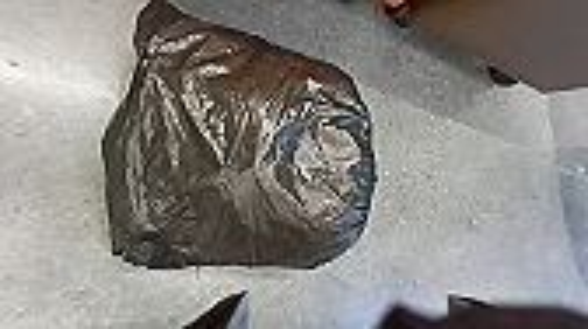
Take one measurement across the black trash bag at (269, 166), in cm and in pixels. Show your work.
True size ≈ 28.3 cm
Edge pixels: (112, 122), (368, 195)
Size in the image = sqrt((368 - 112)^2 + (195 - 122)^2) = 266 px
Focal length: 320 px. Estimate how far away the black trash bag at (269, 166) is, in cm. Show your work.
Depth = focal length * true size / size in the image = 320 * 28.3 / 266 = 34.0 cm
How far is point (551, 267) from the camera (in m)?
1.14
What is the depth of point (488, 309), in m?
0.16
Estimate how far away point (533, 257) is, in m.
1.07
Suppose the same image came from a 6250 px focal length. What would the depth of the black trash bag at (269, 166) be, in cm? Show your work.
Depth = focal length * true size / size in the image = 6250 * 28.3 / 266 = 664.9 cm
